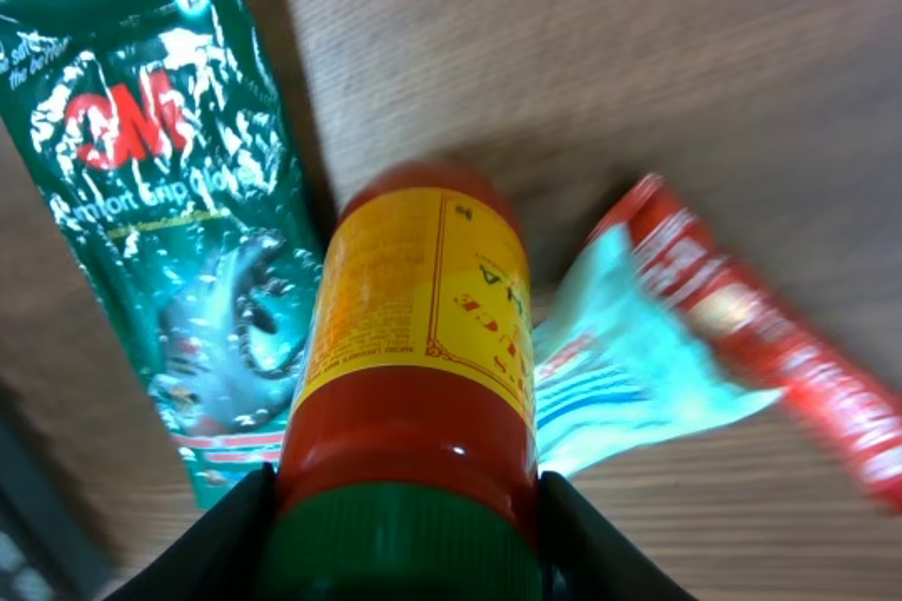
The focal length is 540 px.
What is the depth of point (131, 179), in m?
0.23
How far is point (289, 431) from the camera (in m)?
0.10
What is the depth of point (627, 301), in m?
0.17
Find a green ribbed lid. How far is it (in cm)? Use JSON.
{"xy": [391, 541], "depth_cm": 7.0}
